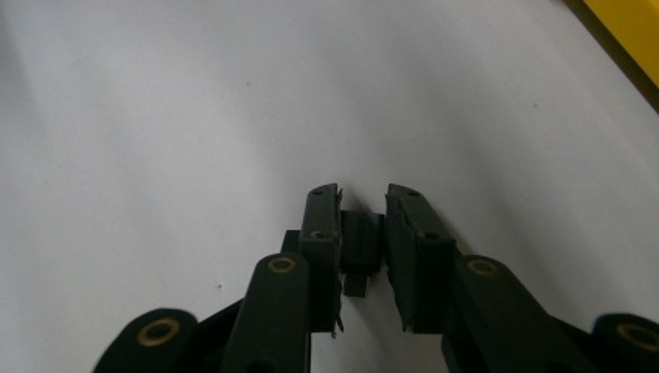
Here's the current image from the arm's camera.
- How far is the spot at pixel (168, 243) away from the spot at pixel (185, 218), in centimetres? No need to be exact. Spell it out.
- One centimetre
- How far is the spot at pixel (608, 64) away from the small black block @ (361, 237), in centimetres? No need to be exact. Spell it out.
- Twelve centimetres
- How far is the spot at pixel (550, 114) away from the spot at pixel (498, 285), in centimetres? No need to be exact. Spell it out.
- Nine centimetres
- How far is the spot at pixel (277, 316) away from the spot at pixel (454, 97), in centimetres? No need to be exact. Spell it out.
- Ten centimetres
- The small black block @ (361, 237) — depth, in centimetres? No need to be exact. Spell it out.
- Nine centimetres
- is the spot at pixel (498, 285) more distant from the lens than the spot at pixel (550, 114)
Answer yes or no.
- No
